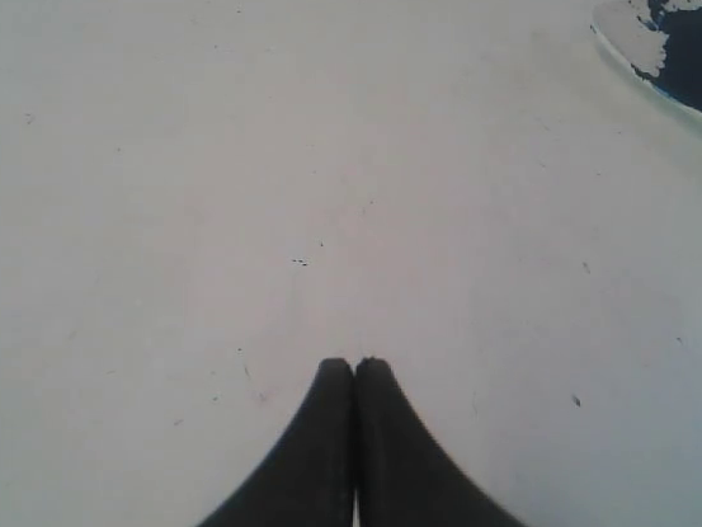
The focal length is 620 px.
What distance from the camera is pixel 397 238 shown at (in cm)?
33.5

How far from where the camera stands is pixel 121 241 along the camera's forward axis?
34.6 cm

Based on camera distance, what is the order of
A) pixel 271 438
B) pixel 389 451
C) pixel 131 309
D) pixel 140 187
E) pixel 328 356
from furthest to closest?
pixel 140 187
pixel 131 309
pixel 328 356
pixel 271 438
pixel 389 451

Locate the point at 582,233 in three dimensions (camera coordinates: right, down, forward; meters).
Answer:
(0.121, -0.016, 0.330)

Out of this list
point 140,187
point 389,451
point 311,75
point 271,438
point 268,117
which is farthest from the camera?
point 311,75

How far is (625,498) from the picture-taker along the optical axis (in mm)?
234

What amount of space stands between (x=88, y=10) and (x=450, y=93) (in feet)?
1.139

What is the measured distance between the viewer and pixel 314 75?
45.8 centimetres

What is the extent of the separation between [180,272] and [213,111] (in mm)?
154

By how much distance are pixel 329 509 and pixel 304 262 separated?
0.846ft

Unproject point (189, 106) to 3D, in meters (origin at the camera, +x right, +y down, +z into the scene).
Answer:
(-0.114, -0.112, 0.439)

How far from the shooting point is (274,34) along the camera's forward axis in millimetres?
504

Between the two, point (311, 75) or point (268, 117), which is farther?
point (311, 75)

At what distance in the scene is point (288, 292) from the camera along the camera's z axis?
12.30 inches

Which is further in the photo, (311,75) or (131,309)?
(311,75)

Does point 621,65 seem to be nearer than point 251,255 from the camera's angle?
No

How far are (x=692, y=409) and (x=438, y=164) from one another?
188 millimetres

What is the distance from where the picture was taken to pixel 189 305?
31.1 cm

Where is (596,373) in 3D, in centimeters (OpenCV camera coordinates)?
(10.4, 4.7, 27.1)

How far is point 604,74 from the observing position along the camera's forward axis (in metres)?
0.434

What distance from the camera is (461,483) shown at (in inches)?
3.00

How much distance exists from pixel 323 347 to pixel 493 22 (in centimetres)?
33.6
